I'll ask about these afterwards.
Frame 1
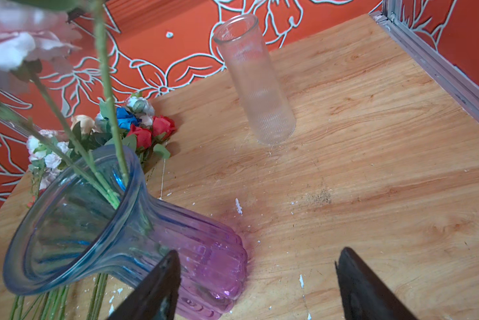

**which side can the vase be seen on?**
Left

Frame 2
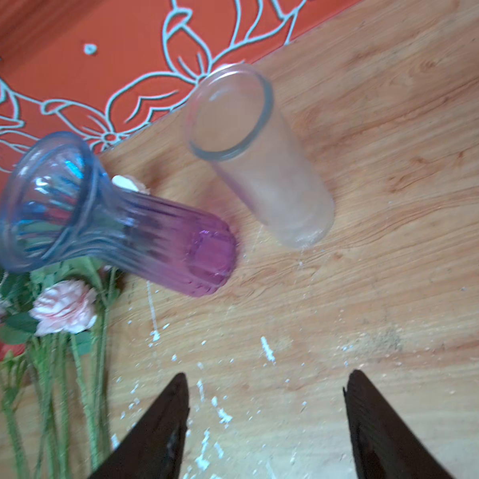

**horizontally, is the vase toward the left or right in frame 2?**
Left

